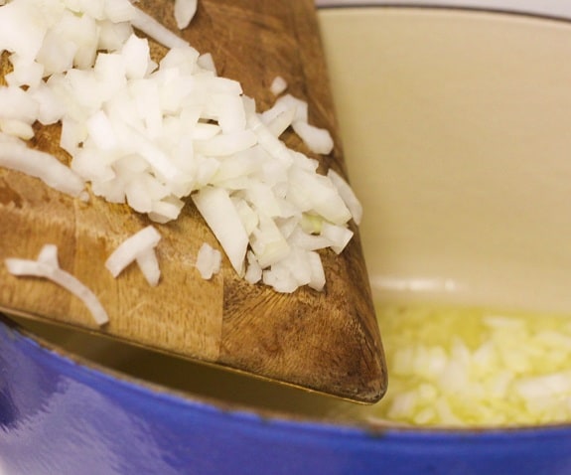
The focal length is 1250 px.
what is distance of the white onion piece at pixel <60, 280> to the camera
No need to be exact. 33 centimeters
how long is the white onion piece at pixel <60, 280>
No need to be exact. 3 centimeters
